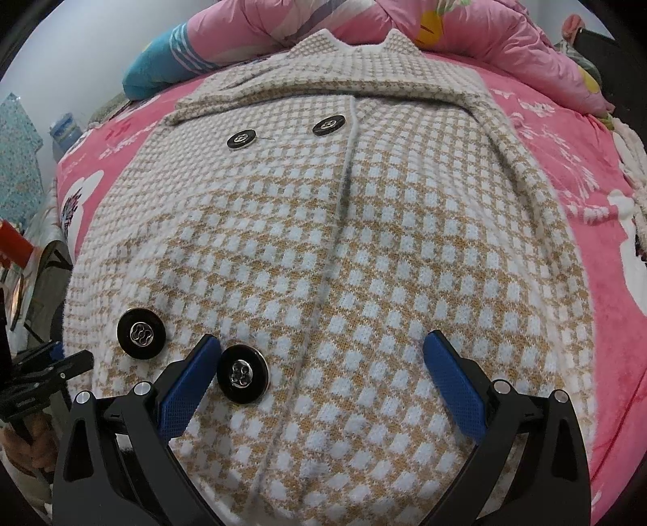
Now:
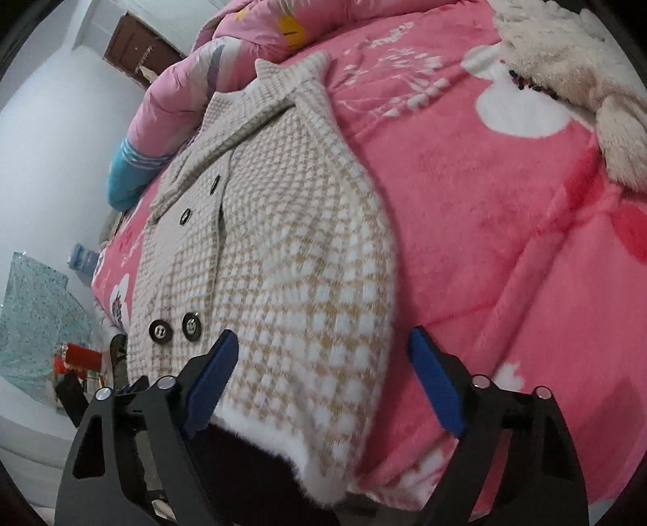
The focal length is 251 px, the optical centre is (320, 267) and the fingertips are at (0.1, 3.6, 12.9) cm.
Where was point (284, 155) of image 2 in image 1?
[455, 161]
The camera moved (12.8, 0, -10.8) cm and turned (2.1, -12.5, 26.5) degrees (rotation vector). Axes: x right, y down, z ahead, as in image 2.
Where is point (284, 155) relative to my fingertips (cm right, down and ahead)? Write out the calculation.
Same point in image 1: (455, 161)
Lens distortion: too large to triangulate
Depth ≈ 23.9 cm
Right of the camera ≈ -3.8 cm
Down from the camera ≈ -11.6 cm
Offset = (right, down, depth) - fingertips = (-3.8, -11.6, 23.9) - (0.1, 3.6, 12.9) = (-3.9, -15.2, 11.0) cm
Would the fingertips close on that exact spot? no
